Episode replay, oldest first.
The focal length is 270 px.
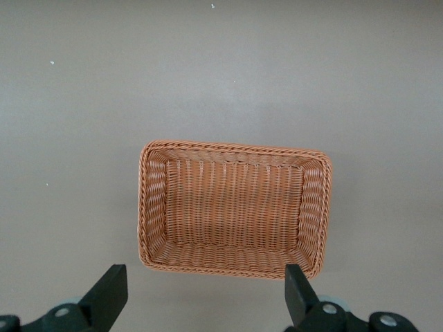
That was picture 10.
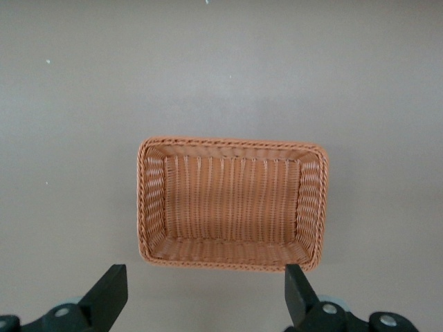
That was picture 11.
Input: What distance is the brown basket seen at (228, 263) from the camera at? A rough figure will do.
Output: 50 cm
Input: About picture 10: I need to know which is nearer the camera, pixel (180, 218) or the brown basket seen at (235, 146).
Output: the brown basket seen at (235, 146)
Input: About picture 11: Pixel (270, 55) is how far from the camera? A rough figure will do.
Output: 51 cm
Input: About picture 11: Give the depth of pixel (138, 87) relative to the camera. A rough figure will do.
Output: 53 cm
